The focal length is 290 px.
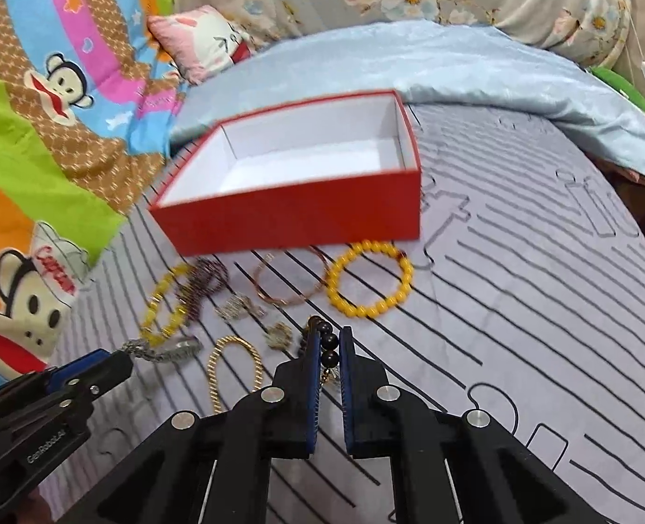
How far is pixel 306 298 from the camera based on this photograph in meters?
0.211

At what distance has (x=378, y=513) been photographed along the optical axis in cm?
10.8

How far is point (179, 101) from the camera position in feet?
1.972

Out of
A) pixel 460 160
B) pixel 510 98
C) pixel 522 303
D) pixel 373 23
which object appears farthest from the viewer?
pixel 373 23

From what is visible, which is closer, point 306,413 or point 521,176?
point 306,413

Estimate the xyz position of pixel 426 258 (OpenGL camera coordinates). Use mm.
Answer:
(78, 2, -209)

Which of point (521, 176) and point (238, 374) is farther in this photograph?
point (521, 176)

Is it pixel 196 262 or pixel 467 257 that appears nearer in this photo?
pixel 467 257

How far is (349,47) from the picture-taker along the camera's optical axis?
0.692 metres

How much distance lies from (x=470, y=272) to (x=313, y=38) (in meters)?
1.107

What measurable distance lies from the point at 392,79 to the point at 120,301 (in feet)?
1.623

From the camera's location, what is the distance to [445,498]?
3.5 cm

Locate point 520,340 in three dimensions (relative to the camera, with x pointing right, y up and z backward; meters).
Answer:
(0.127, -0.050, -0.150)

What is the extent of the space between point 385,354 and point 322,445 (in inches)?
2.68

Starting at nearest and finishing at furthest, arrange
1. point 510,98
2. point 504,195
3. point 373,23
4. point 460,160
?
point 504,195
point 460,160
point 510,98
point 373,23

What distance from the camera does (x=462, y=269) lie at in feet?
0.642

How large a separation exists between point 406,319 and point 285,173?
0.223 m

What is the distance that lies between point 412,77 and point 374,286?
38.9cm

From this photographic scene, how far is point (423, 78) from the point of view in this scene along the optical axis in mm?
388

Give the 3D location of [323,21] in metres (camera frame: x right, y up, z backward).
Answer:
(-0.004, 0.959, -0.864)

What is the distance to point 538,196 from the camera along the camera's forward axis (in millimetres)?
221

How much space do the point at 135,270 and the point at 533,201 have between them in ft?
1.371

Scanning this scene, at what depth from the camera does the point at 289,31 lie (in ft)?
2.972
